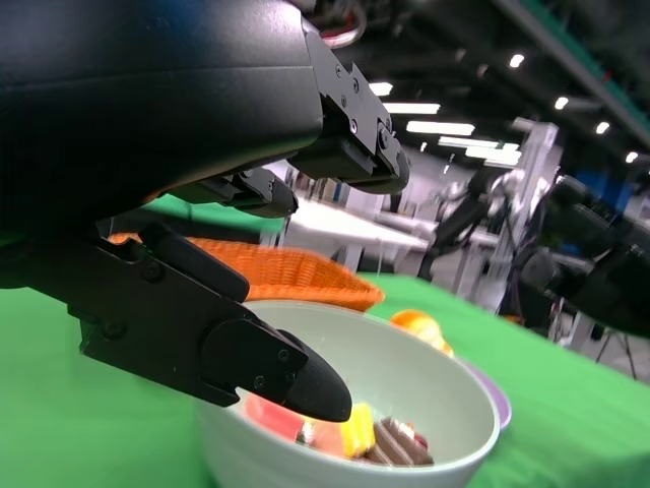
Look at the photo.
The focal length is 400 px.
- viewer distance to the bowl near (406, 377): 33.2 cm
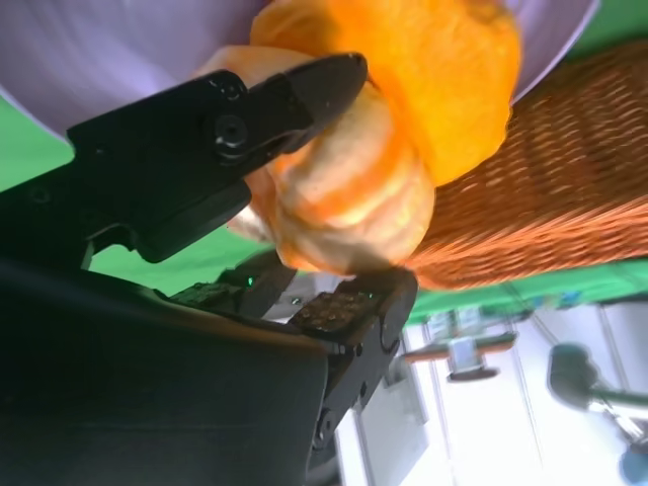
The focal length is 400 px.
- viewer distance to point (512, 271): 32.2 cm
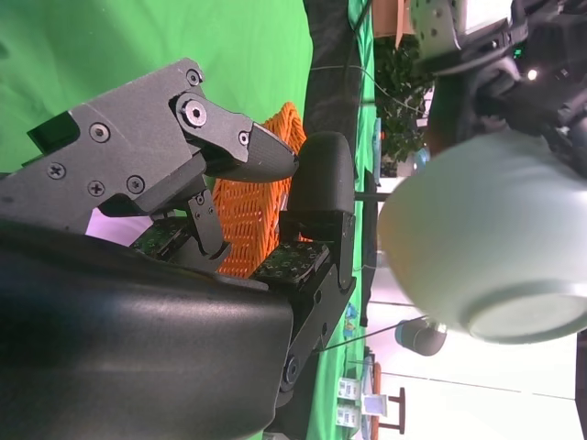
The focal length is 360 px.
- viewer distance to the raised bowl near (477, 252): 22.2 cm
